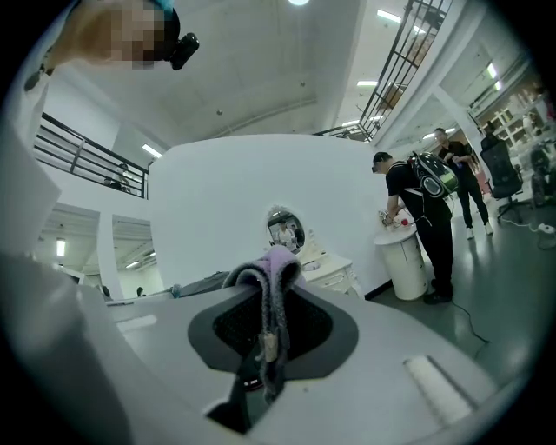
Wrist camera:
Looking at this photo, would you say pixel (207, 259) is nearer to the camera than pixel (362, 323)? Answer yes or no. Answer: no
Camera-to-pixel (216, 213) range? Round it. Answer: ~1.8 meters
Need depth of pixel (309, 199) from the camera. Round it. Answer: ~1.7 meters
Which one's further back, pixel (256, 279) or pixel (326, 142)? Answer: pixel (326, 142)
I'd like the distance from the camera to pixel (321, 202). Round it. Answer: ~1.6 meters
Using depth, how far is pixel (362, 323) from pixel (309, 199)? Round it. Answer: ~1.7 meters
